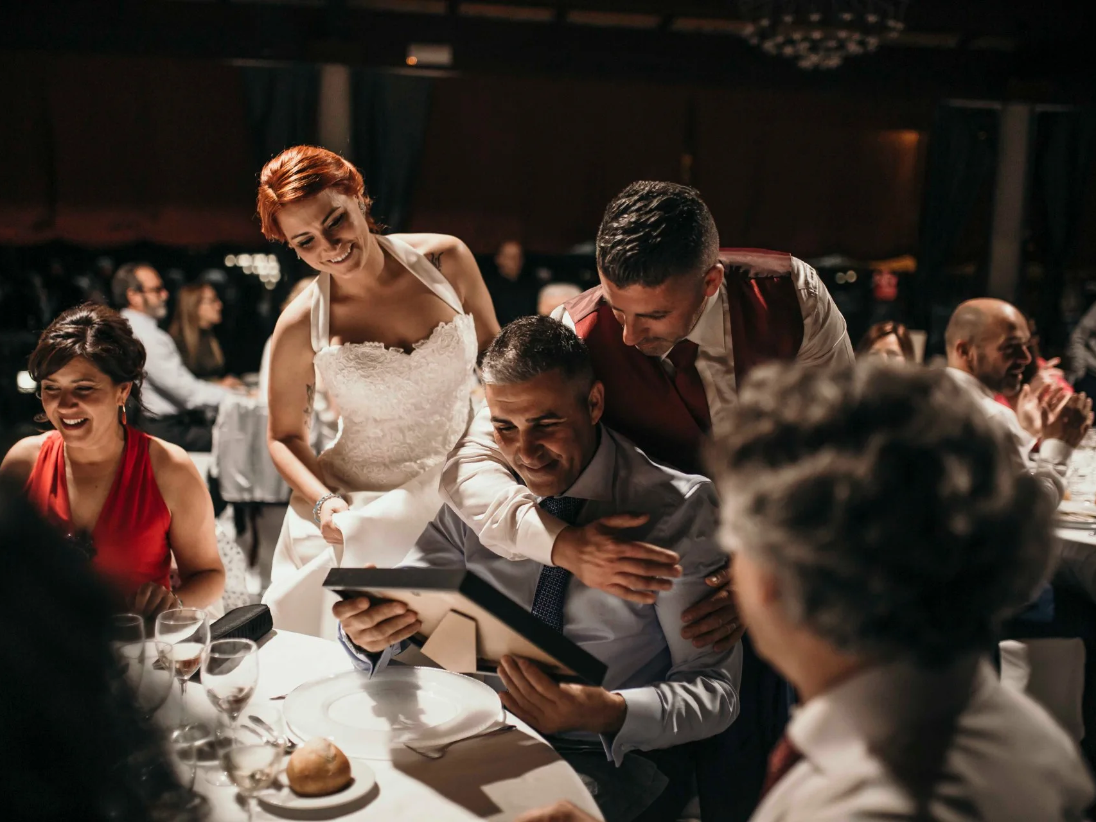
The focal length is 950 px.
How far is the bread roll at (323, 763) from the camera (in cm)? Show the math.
Endpoints: (286, 769), (351, 769)
Actual span ~ 8.7 cm
Span in the image = 351 - 286 = 65 px
Depth = focal length * actual span / span in the image = 950 * 8.7 / 65 = 127.2 cm
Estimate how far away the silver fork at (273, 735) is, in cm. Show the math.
Endpoints: (249, 715), (292, 751)
Actual span ~ 8.4 cm
Span in the image = sqrt((292 - 249)**2 + (751 - 715)**2) = 56 px
Depth = focal length * actual span / span in the image = 950 * 8.4 / 56 = 142.5 cm
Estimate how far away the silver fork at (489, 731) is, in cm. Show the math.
Endpoints: (412, 752), (517, 727)
Actual span ~ 15.8 cm
Span in the image = sqrt((517 - 412)**2 + (752 - 727)**2) = 108 px
Depth = focal length * actual span / span in the image = 950 * 15.8 / 108 = 139.0 cm
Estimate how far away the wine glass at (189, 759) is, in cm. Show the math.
Endpoints: (210, 727), (189, 789)
Actual span ~ 9.0 cm
Span in the image = sqrt((210 - 189)**2 + (789 - 727)**2) = 65 px
Depth = focal length * actual span / span in the image = 950 * 9.0 / 65 = 131.5 cm
